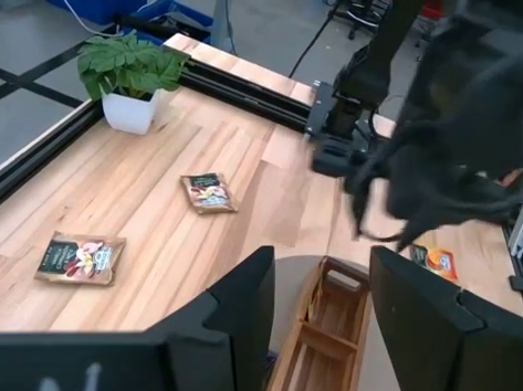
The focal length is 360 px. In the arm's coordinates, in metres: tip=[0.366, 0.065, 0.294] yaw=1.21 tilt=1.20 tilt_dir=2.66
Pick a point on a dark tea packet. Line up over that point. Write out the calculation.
Dark tea packet: pixel (81, 259)
Going straight down, the gripper lands: below the image
Gap right in the image ≈ -0.164 m
Gap up in the image ≈ 0.175 m
Image right, in the arm's axes = (cos(yaw), sin(yaw)) = (cos(1.21), sin(1.21)) = (0.353, 0.936)
Image up, in the arm's axes = (-sin(yaw), cos(yaw)) = (-0.936, 0.353)
Move = gap right × image right + gap up × image up = -0.164 × (0.353, 0.936) + 0.175 × (-0.936, 0.353) = (-0.222, -0.092) m
Goal = tip + move = (0.366, 0.065) + (-0.222, -0.092) = (0.144, -0.027) m
Length of the move = √((-0.222)² + (-0.092)²) = 0.240 m
Lined up to begin with (within 0.02 m)? 0.240 ≥ 0.02, so no
